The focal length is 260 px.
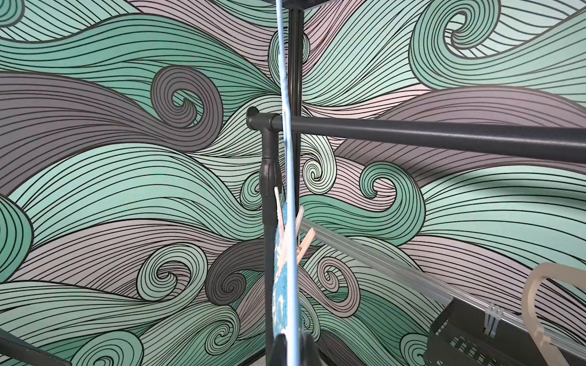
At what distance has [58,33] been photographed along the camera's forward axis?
1.340 feet

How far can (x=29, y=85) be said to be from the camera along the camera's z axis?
1.310 feet

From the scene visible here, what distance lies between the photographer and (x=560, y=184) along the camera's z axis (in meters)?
0.397

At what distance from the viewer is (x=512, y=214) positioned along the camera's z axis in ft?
1.459

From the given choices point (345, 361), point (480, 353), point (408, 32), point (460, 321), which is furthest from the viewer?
point (345, 361)

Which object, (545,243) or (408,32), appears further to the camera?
(408,32)

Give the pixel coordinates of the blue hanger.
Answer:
(292, 324)

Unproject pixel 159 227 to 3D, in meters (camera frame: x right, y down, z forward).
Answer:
(-0.300, 0.095, 0.581)

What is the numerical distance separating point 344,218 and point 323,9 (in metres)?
0.479

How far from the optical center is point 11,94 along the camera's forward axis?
388mm

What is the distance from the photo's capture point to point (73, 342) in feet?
1.672

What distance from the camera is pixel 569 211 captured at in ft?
1.292

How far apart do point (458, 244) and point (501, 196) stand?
11.2cm

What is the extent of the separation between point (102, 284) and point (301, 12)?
0.734 m

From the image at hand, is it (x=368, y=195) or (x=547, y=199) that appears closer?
(x=547, y=199)

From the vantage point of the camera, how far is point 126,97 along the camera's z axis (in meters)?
0.489

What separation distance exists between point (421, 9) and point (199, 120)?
0.477 meters

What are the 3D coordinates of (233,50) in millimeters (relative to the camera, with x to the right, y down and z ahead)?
(-134, -278, 609)
